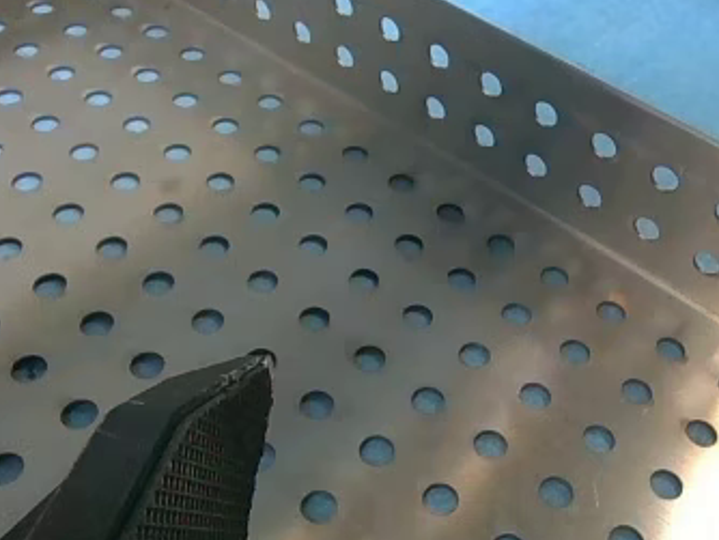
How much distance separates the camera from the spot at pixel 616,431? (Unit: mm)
Its depth is about 157 millimetres.

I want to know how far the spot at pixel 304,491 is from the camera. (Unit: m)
About 0.150 metres from the camera.

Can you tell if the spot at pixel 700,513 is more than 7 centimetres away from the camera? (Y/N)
Y

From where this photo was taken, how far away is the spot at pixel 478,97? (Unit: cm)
I'd estimate 18.8 centimetres.

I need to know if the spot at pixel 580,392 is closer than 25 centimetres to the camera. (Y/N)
Y

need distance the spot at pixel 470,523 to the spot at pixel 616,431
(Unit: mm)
Straight line: 34 millimetres.

